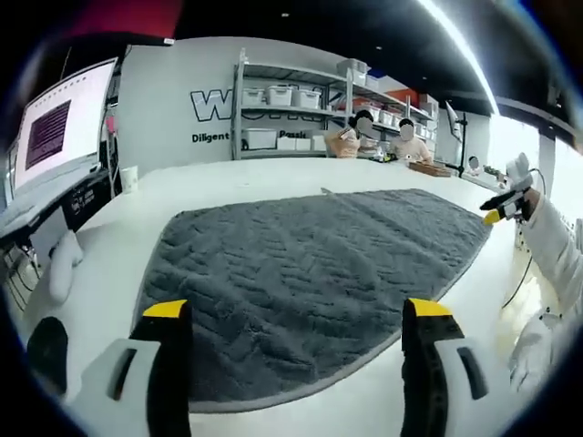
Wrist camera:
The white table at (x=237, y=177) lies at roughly 0.6 metres from the camera.
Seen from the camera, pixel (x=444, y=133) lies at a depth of 4.0 metres.
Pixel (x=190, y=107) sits 2.0 metres from the camera.
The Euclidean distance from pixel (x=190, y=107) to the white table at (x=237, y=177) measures 2.3 metres.
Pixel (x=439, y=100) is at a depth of 3.6 metres.
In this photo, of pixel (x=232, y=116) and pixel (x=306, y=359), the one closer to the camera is pixel (x=306, y=359).
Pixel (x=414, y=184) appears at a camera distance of 0.7 metres.
